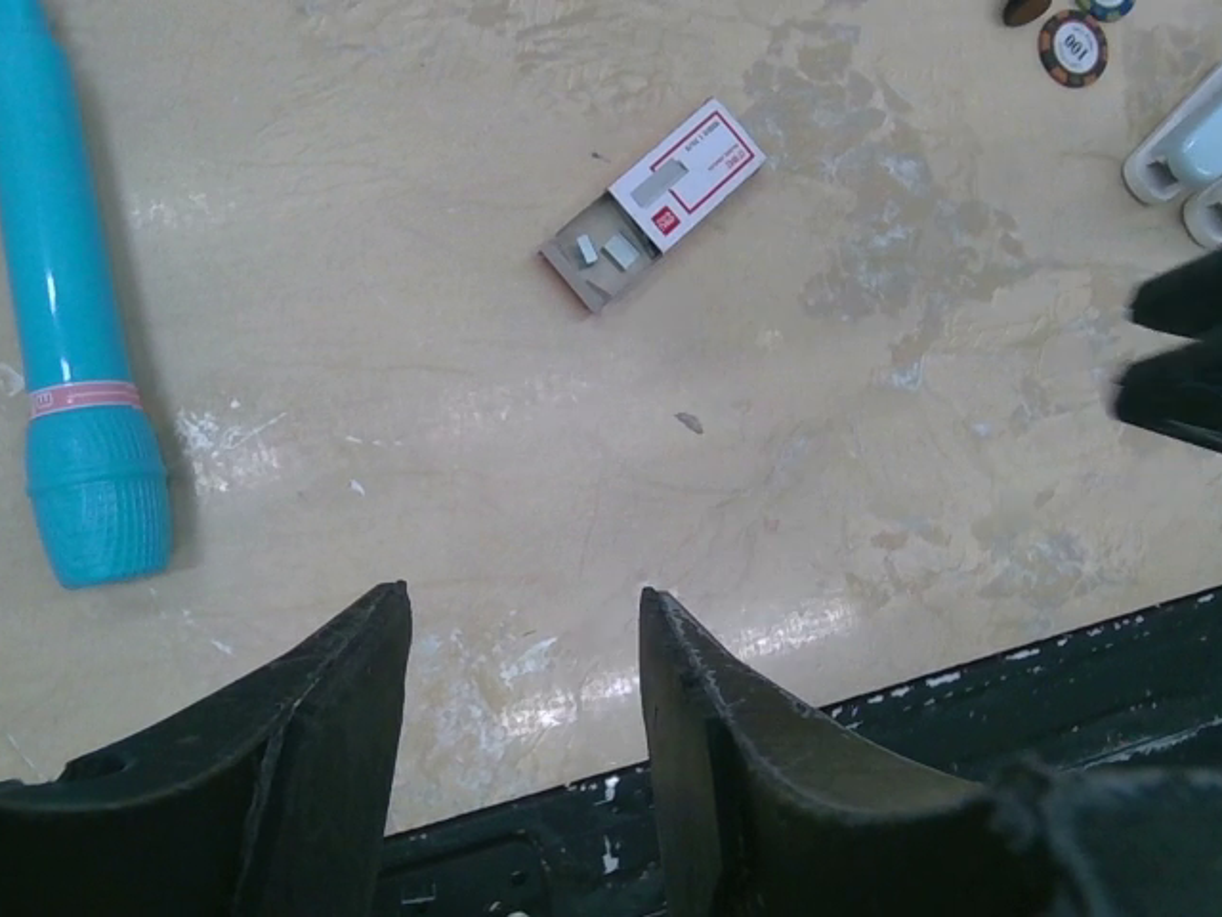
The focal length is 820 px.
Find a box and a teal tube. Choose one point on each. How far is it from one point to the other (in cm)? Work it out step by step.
Box: pixel (682, 180), depth ≈ 35.5 cm
Teal tube: pixel (98, 476), depth ≈ 27.9 cm
Gap in the image plane ≈ 24.6 cm
Depth gap = 35.5 − 27.9 = 7.6 cm
Straight-line distance = √(gap in the image plane² + depth gap²) = √(24.6² + 7.6²) = 25.7 cm
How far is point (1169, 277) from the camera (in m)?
0.22
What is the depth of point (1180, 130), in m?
0.40
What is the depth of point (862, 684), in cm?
38.1
